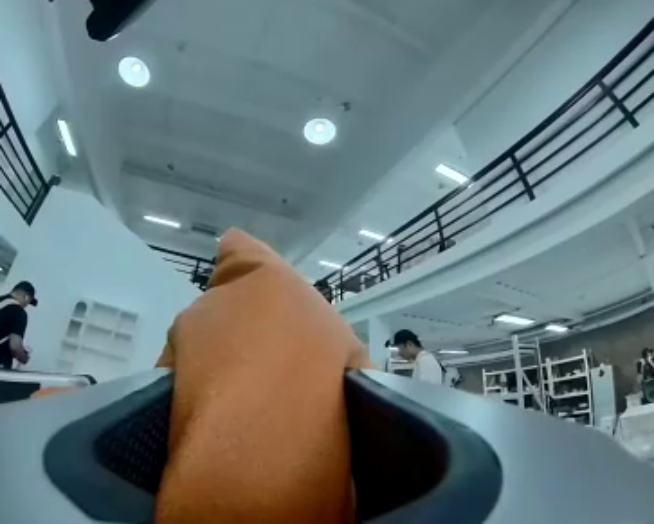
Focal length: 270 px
Ranking the spot at pixel (348, 108) and the spot at pixel (467, 125) by depth, the farther comes out as the spot at pixel (348, 108).
The direct distance between the spot at pixel (467, 125) and the spot at pixel (163, 310) works out to 5.26 meters.
The vector from the spot at pixel (139, 328) to the spot at pixel (348, 108) has a length of 5.13 meters.
From where the picture was taken, the spot at pixel (211, 166) is about 5.92 meters away.
The spot at pixel (211, 166) and the spot at pixel (188, 289) sit about 3.47 meters from each other.
Looking through the camera, the spot at pixel (139, 328) is about 3.25 meters away.
Looking through the camera, the spot at pixel (501, 62) is about 2.88 meters away.
From the lens, the spot at pixel (163, 310) is about 3.54 meters away.
